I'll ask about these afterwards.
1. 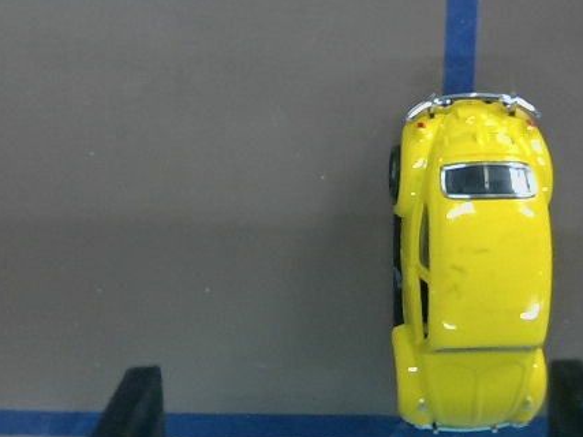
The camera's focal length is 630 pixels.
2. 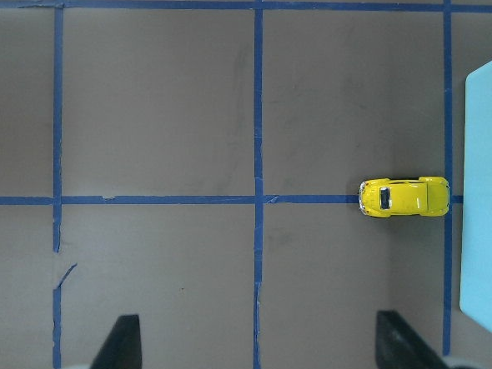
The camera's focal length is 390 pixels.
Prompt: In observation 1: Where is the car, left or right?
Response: right

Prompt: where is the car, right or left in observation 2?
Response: right

